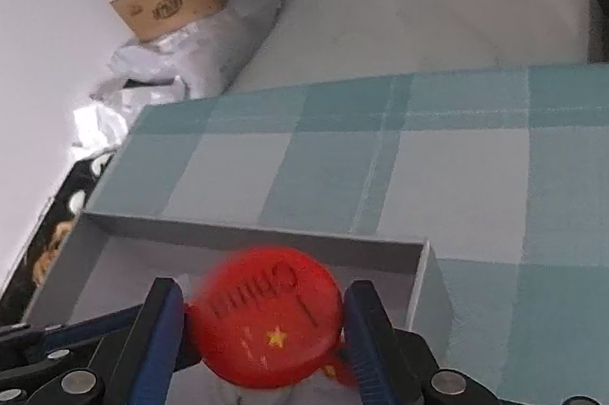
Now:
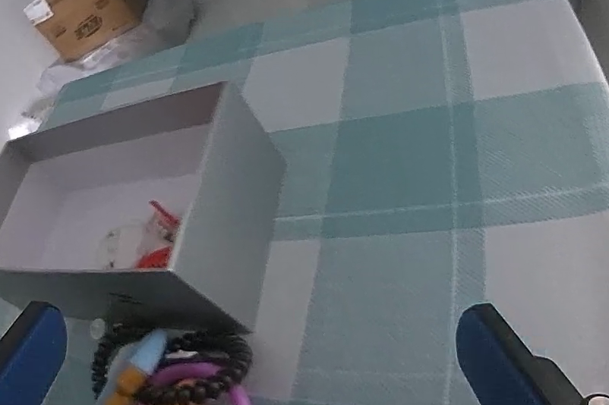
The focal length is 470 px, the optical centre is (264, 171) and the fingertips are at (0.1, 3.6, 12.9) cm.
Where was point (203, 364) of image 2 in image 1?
out of view
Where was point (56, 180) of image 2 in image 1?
[144, 257]
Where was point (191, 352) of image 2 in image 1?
out of view
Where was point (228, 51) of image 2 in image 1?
[364, 111]
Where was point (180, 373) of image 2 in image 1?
out of view
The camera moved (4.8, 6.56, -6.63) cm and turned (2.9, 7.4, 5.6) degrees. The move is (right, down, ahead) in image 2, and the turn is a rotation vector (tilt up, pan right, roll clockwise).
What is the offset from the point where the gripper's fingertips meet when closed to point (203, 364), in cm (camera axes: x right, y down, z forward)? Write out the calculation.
Match in image 1: out of view, so can't triangulate
Depth ≈ 17.8 cm
Right of the camera ≈ -2.5 cm
Down from the camera ≈ 7.8 cm
From the fingertips = (right, down, depth) − fingertips = (-2.5, 7.8, 17.8) − (0.1, 3.6, 12.9) = (-2.6, 4.2, 4.9) cm
Between the fingers? no
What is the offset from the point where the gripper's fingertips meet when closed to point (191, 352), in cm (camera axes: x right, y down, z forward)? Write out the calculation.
Match in image 1: out of view, so can't triangulate
Depth ≈ 18.2 cm
Right of the camera ≈ -3.0 cm
Down from the camera ≈ 7.5 cm
From the fingertips = (right, down, depth) − fingertips = (-3.0, 7.5, 18.2) − (0.1, 3.6, 12.9) = (-3.1, 3.9, 5.3) cm
Between the fingers? no
